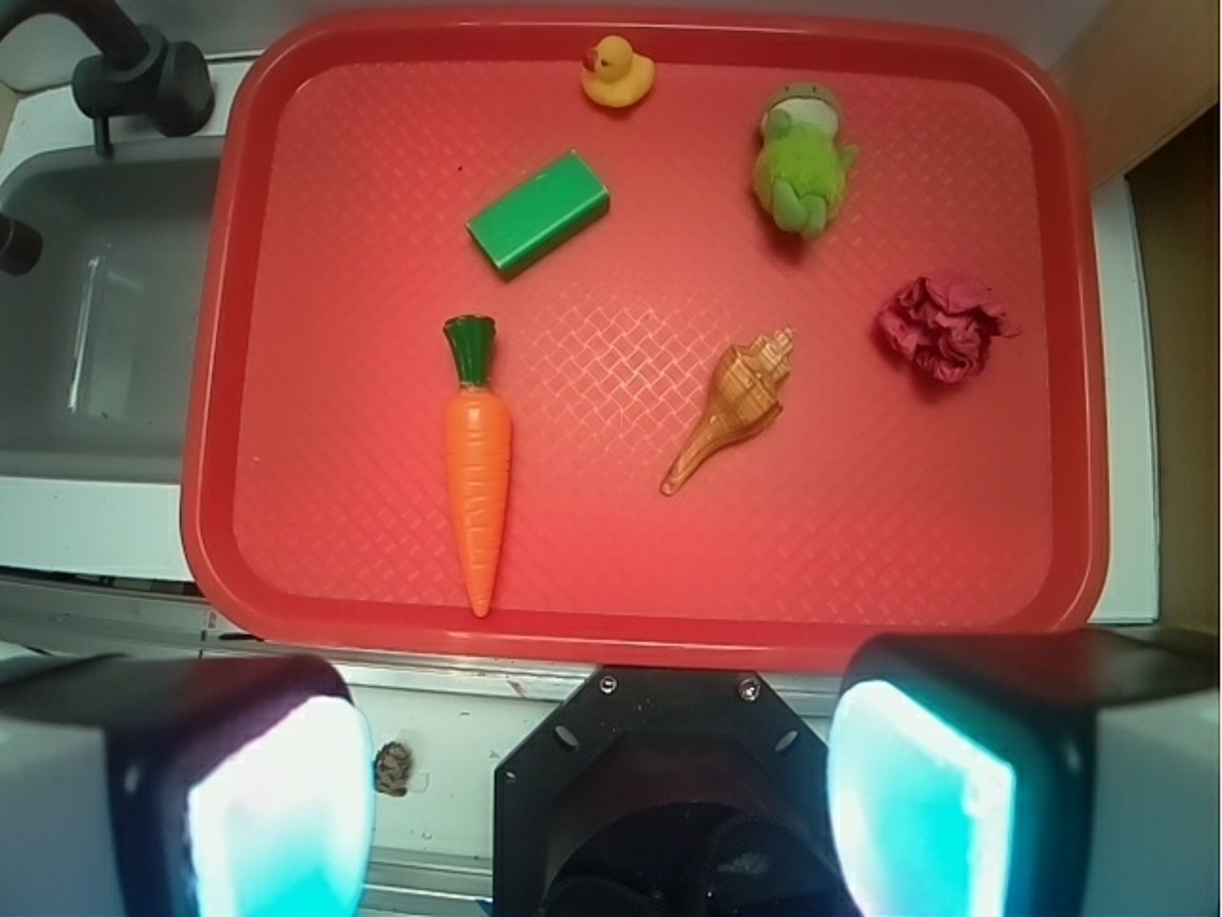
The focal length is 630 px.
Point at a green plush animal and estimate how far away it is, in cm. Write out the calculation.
Position in the image: (804, 165)
Opposite edges: (760, 151), (845, 173)
Apparent size = sqrt((845 - 760)^2 + (173 - 151)^2) = 88 px
True size ≈ 3.5 cm
Depth = focal length * true size / apparent size = 630 * 3.5 / 88 = 25.1 cm
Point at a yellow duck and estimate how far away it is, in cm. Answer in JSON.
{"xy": [613, 71], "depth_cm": 27.0}
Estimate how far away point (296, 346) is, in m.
0.274
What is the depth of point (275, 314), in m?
0.276
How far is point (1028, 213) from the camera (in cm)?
26.9
